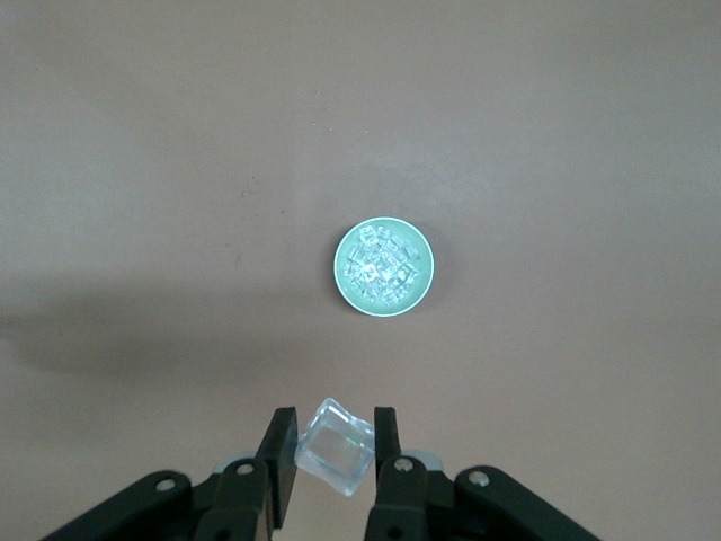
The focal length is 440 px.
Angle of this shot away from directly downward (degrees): 6
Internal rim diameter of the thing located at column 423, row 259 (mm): 127
